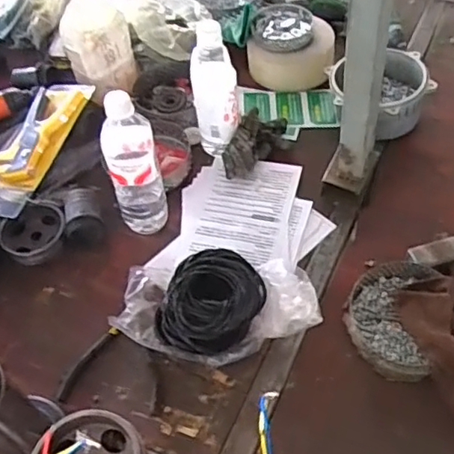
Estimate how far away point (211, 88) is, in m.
0.827
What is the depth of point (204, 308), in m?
0.689
